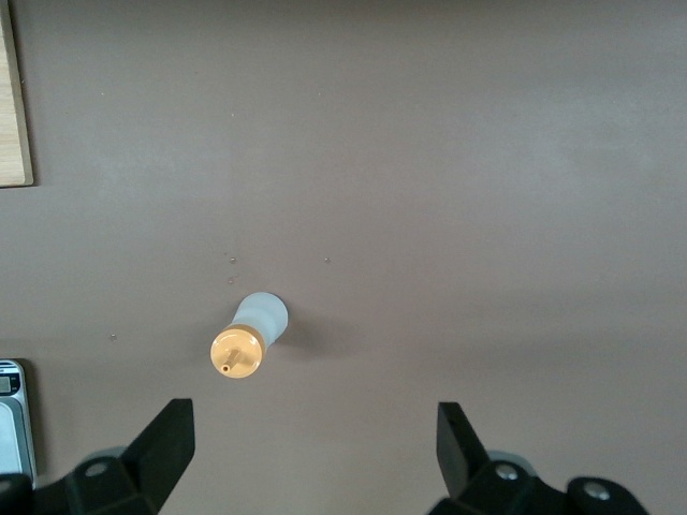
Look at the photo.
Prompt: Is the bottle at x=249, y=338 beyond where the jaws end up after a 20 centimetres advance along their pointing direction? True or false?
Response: true

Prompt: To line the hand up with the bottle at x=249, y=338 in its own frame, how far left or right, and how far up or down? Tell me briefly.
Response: It's 8.5 centimetres to the left and 5.1 centimetres down.

